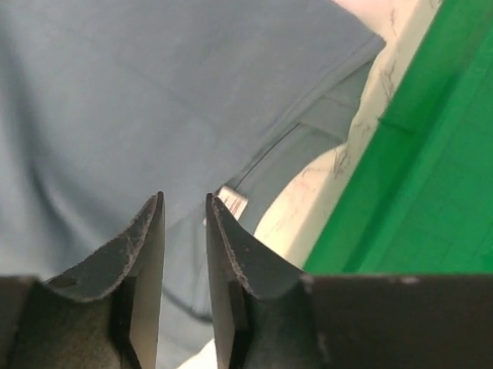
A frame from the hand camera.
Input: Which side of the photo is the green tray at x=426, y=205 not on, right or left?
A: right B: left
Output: B
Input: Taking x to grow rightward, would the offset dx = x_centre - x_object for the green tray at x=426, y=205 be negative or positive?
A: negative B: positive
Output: A
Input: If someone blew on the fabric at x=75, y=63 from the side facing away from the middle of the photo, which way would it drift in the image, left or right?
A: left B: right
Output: B
